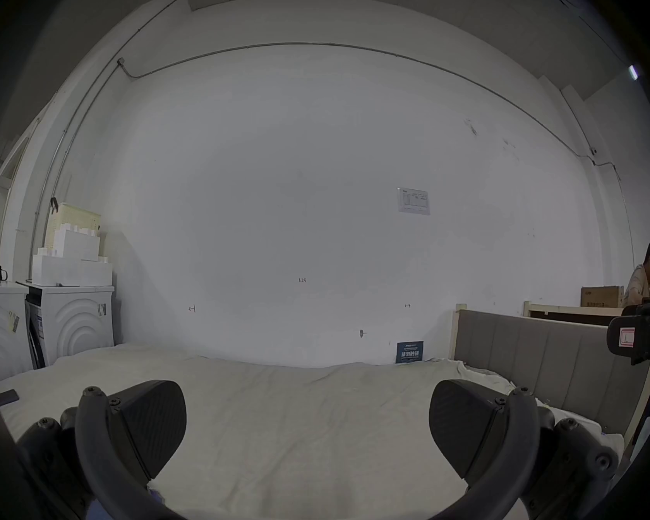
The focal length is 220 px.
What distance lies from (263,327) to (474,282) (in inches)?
54.44

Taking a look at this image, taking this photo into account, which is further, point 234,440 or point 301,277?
point 301,277

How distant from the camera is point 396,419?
1.824 ft

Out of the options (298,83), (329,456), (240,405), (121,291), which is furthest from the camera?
(298,83)

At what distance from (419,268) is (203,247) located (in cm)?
128.5

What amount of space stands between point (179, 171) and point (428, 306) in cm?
183.0

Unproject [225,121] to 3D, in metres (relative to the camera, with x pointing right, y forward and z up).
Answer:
(-0.680, 1.252, 0.996)

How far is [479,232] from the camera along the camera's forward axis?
4.341 ft

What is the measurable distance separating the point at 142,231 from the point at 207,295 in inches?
27.08

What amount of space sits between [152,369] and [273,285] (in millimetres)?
762

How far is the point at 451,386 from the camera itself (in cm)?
7.2

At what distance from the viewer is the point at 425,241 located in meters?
1.273

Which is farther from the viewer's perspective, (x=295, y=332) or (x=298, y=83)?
(x=298, y=83)

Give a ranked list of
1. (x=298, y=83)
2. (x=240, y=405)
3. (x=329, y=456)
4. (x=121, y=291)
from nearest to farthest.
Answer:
(x=329, y=456), (x=240, y=405), (x=121, y=291), (x=298, y=83)

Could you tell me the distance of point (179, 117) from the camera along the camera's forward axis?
123.1 centimetres

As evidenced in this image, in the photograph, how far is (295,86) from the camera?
1.326 meters

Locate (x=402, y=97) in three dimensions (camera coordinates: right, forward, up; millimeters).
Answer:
(645, 1406, 1315)

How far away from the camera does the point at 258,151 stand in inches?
49.05

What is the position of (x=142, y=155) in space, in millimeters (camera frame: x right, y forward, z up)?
(-1383, 1177, 853)

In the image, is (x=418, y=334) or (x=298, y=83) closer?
(x=418, y=334)

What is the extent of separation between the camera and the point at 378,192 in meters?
1.281

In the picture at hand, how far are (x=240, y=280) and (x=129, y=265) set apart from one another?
33.84 inches

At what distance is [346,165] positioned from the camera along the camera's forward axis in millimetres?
1283
